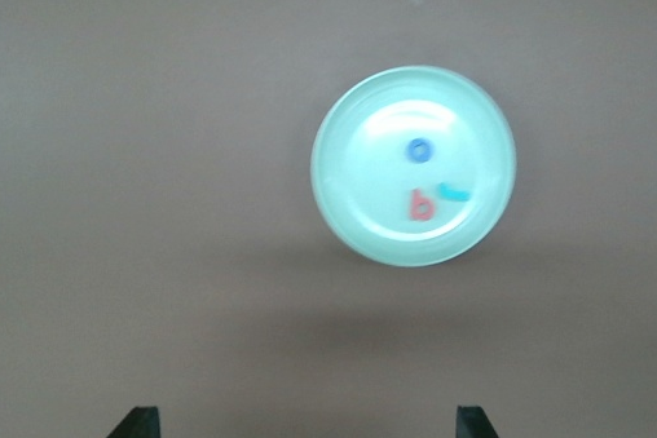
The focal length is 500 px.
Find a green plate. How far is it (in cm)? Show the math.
Pixel: (413, 154)
Edge pixels: (312, 166), (515, 166)
Apparent size = 515 - 312 = 203 px
Actual size ≈ 19.9 cm
Depth = focal length * actual size / apparent size = 500 * 19.9 / 203 = 49.0 cm
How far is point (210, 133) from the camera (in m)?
0.532
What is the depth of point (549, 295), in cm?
52.9
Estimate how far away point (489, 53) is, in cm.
49.8
